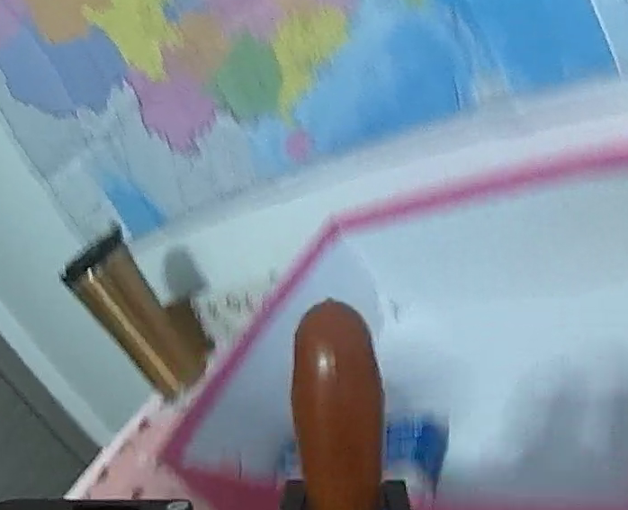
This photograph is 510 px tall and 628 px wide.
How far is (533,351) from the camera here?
344 mm

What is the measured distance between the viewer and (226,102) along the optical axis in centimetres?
49.0

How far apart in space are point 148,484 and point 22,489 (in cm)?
112.8

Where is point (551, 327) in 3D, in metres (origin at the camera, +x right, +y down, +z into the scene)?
(0.162, 0.045, 0.350)

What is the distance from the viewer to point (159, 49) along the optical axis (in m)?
0.493

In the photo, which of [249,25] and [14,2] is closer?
[249,25]

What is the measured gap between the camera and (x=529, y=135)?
0.353 m

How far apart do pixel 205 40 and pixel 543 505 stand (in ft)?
1.438

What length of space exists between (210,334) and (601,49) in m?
0.532

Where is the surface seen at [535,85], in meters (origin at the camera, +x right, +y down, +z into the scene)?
(0.140, -0.115, 0.329)

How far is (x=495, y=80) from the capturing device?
344 millimetres

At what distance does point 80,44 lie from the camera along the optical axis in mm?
549

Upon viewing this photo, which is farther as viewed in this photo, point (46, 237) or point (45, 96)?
point (46, 237)

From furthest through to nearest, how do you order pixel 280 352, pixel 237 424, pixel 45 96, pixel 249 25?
pixel 45 96 → pixel 249 25 → pixel 280 352 → pixel 237 424

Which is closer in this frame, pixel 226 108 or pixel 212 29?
pixel 212 29

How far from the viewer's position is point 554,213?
335 mm

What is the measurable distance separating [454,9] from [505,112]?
0.257 ft

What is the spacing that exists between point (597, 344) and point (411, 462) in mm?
142

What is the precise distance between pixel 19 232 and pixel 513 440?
98.6 cm

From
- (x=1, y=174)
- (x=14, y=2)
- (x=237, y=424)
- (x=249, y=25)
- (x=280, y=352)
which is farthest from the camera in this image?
(x=1, y=174)

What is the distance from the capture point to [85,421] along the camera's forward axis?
4.823 ft

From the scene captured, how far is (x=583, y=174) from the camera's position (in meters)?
0.307

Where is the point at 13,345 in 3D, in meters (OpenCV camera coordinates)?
(-0.835, 0.216, 1.356)
